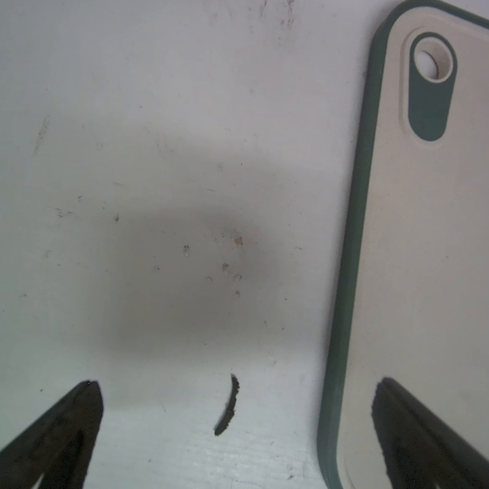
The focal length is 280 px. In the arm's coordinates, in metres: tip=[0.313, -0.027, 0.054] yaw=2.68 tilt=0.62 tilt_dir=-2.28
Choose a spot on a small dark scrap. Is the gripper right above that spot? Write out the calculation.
Small dark scrap: at (222, 426)
Going straight down, the gripper lands at: (224, 354)
Offset right in the image ≈ -0.001 m
Offset up in the image ≈ -0.031 m
Image right, in the arm's axes = (cos(yaw), sin(yaw)) = (cos(2.68), sin(2.68)) = (-0.895, 0.445)
Image up, in the arm's axes = (-sin(yaw), cos(yaw)) = (-0.445, -0.895)
Move = offset right * image right + offset up * image up = -0.001 * (-0.895, 0.445) + (-0.031) * (-0.445, -0.895) = (0.015, 0.027) m
Goal = tip + move = (0.313, -0.027) + (0.015, 0.027) = (0.328, 0.000) m
Distance to move = sqrt(0.015^2 + 0.027^2) = 0.031 m
Lined up (within 0.02 m)? 0.031 >= 0.02, so no
